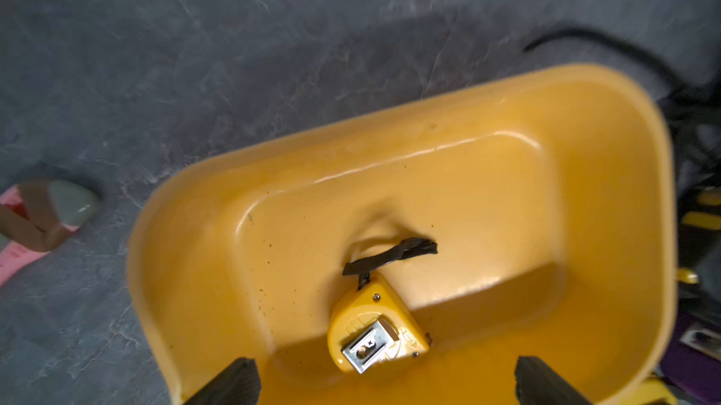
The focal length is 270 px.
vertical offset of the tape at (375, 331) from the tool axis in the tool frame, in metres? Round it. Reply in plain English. The up/down move of the end effector in its own frame that lines it up with the tape at (375, 331) is 0.04m down.
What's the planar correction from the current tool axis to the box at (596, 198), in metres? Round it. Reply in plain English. The sideways and vertical offset from the gripper's axis to the box at (596, 198) is 0.13m right and 0.03m up.
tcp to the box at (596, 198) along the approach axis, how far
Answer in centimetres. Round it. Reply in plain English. The fingertips would draw level with the box at (596, 198) after a forward move of 9cm.
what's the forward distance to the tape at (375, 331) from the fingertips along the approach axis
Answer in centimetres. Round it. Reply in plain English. For the fingertips to be even with the tape at (375, 331), the arm must advance 6cm.
